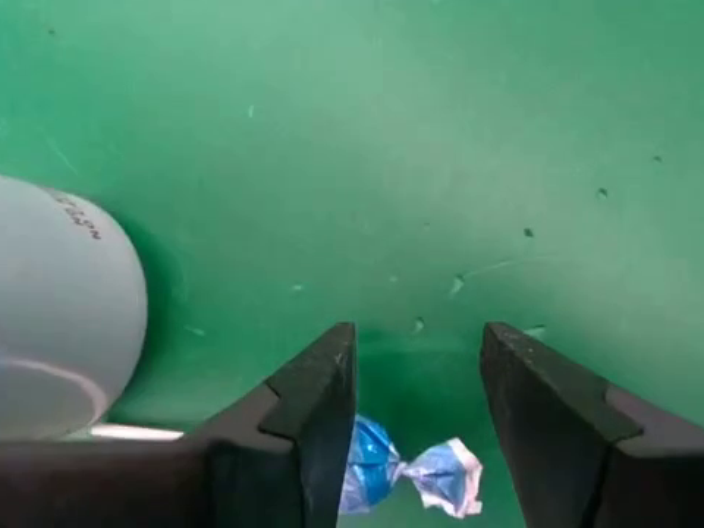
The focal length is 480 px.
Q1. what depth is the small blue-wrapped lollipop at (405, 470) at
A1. About 10.5cm.

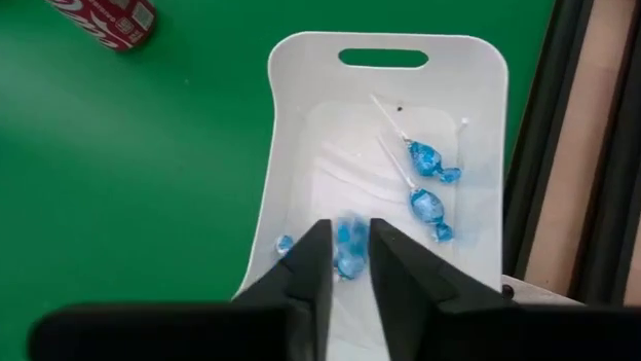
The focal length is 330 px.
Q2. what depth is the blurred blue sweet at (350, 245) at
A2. About 23.3cm.

